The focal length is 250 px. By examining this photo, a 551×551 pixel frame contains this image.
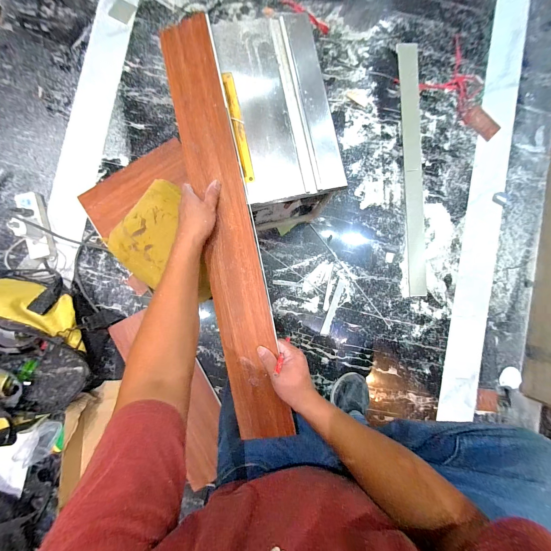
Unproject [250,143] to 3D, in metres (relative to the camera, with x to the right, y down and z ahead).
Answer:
(-0.052, -0.279, 0.527)

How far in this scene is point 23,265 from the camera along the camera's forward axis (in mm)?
775

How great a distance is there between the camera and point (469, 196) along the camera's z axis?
0.864 meters

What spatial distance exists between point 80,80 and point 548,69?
1.705 metres

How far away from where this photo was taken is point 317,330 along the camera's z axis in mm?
800

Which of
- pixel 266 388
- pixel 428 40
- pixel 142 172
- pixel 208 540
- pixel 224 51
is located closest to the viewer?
pixel 208 540

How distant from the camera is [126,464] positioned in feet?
0.767

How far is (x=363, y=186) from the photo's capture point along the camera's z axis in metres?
0.837

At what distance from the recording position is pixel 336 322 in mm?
803

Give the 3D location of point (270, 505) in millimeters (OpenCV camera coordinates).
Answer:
(-5, 271, 293)

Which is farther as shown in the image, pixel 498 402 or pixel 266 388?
pixel 498 402

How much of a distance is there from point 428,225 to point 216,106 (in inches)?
29.27

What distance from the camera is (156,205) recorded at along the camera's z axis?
1.819ft

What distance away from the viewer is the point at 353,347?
2.634 feet

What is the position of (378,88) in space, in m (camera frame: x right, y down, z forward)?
(0.360, -0.655, 0.871)

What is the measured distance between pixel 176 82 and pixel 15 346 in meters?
0.756

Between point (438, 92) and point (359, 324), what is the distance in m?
0.863

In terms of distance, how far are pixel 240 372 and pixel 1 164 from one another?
1.022 metres

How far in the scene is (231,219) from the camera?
496mm

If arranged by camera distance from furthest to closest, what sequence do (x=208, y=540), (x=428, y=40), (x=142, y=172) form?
(x=428, y=40) → (x=142, y=172) → (x=208, y=540)

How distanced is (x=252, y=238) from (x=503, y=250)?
918 millimetres

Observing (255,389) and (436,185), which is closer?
(255,389)

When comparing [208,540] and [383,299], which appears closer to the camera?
[208,540]
